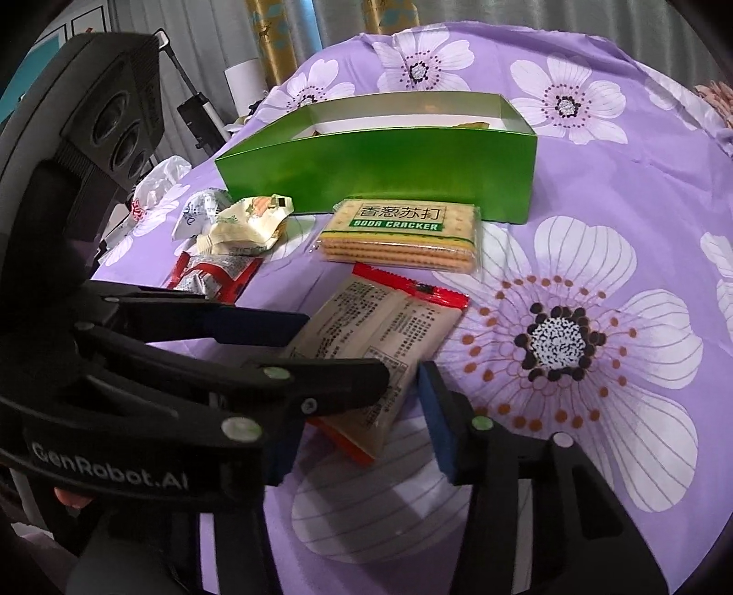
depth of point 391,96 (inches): 11.4
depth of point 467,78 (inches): 15.2
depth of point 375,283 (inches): 6.0
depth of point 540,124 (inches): 13.7
